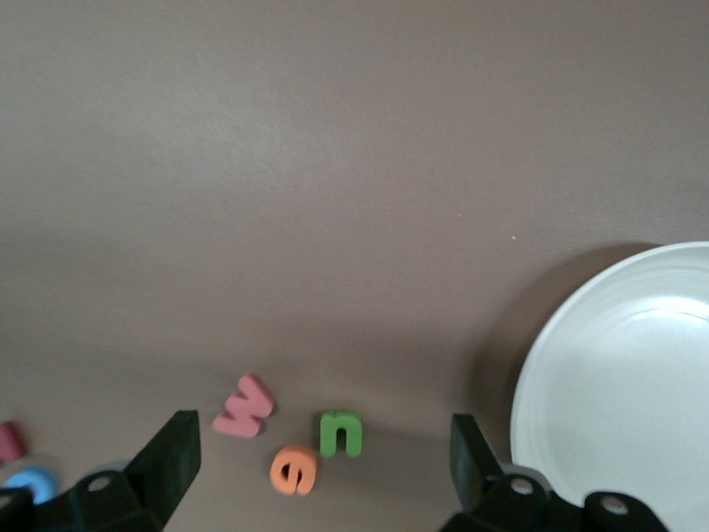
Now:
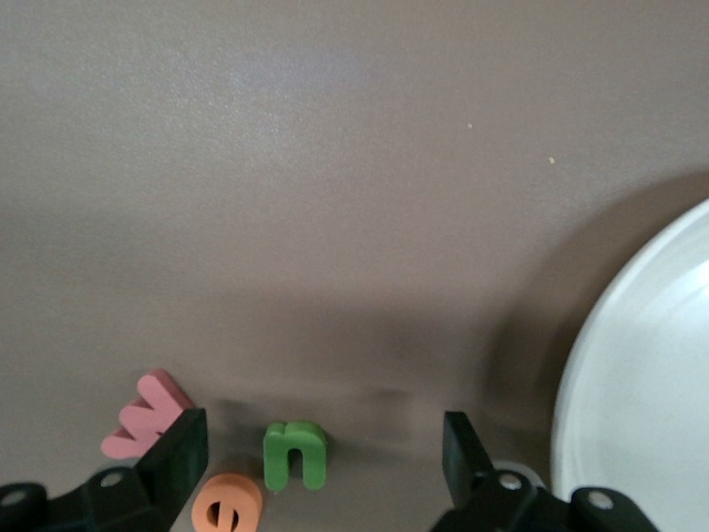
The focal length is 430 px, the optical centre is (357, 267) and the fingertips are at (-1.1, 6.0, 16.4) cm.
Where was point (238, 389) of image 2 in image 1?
[304, 386]
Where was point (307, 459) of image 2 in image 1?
[349, 435]
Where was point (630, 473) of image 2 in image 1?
[571, 450]
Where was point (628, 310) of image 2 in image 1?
[562, 339]
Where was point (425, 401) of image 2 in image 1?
[429, 398]
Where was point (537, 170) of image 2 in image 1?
[503, 243]
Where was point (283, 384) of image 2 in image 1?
[333, 383]
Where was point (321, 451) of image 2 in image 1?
[359, 430]
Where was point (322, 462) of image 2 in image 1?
[359, 438]
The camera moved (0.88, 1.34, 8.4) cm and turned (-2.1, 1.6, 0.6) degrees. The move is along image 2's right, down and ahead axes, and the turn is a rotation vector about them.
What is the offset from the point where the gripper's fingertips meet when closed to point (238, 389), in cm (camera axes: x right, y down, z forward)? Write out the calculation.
Same point in image 1: (304, 386)
Lens distortion: small
With the camera's turn undone = (304, 386) rotated by (2.1, -1.6, -0.6) degrees = (293, 370)
Shift in x = 293 - 238 = 55 px
Pixels from centre = 293 - 357 = -64 px
Depth = (focal length · move right - pixels from centre · move ahead) / shift = (430 · 0.88 - (-64) · 8.4) / 55 = (378.4 - (-537.6)) / 55 = 916 / 55 = 16.7 cm
Right of the camera = (x - centre x) · depth / focal length = (238 - 357) · 16.7 / 430 = -4.6 cm
Down from the camera = (y - centre y) · depth / focal length = (389 - 267) · 16.7 / 430 = 4.7 cm
Offset = (right, down, depth) - fingertips = (-4.6, 4.7, 16.7) - (-1.1, 6.0, 16.4) = (-3.5, -1.3, 0.3) cm
Would the fingertips close on that exact spot? maybe
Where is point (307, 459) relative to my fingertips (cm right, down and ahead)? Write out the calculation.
Same point in image 1: (349, 435)
Lens distortion: small
With the camera's turn undone = (349, 435) rotated by (2.1, -1.6, -0.6) degrees = (339, 417)
Shift in y = 417 - 459 = -42 px
Pixels from centre = 417 - 267 = 150 px
Depth = (focal length · move down - pixels from centre · move ahead) / shift = (430 · 1.34 - 150 · 8.4) / (-42) = (576.2 - 1260) / (-42) = -683.8 / (-42) = 16.3 cm
Right of the camera = (x - centre x) · depth / focal length = (307 - 357) · 16.3 / 430 = -1.9 cm
Down from the camera = (y - centre y) · depth / focal length = (459 - 267) · 16.3 / 430 = 7.3 cm
Offset = (right, down, depth) - fingertips = (-1.9, 7.3, 16.3) - (-1.1, 6.0, 16.4) = (-0.8, 1.3, -0.1) cm
Would the fingertips close on that exact spot? maybe
